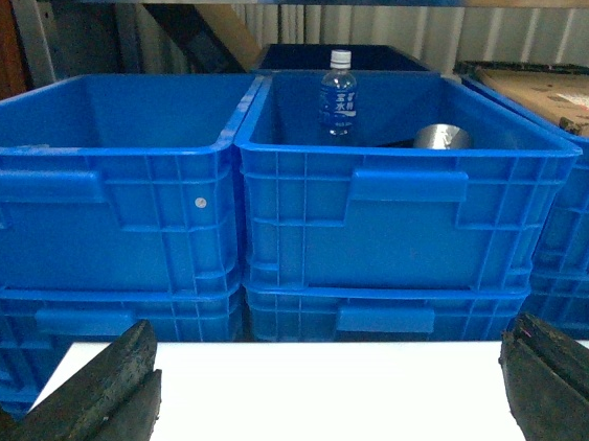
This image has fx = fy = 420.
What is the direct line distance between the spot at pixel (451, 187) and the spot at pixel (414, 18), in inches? 63.2 inches
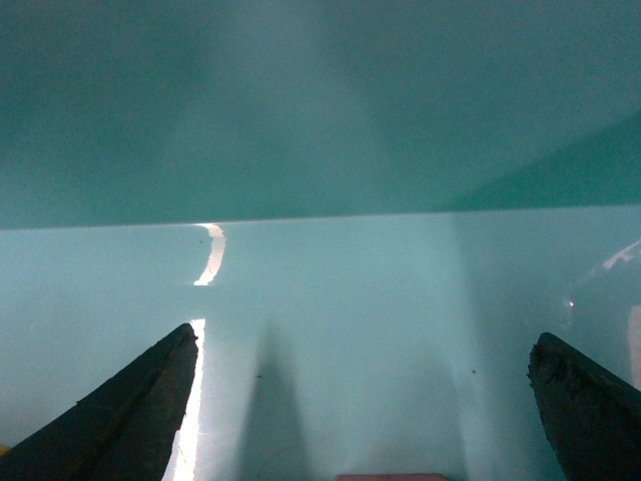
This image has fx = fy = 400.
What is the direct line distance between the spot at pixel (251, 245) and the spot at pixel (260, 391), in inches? 1.9 inches
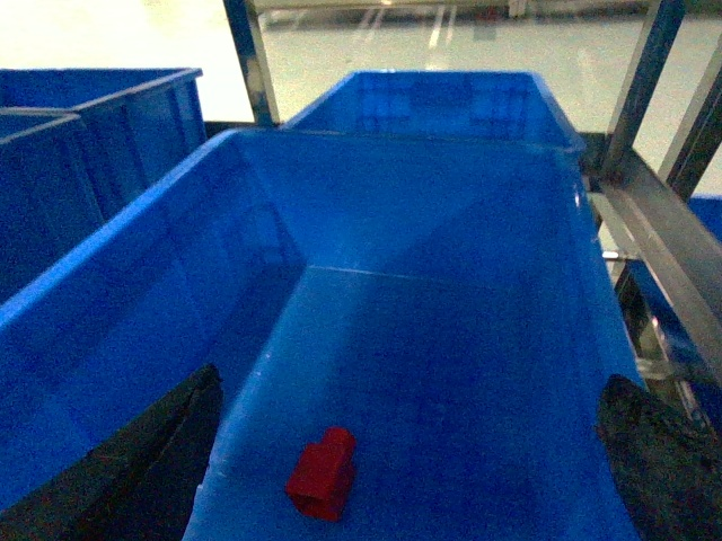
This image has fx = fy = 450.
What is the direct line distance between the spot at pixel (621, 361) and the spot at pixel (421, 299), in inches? 11.2 inches
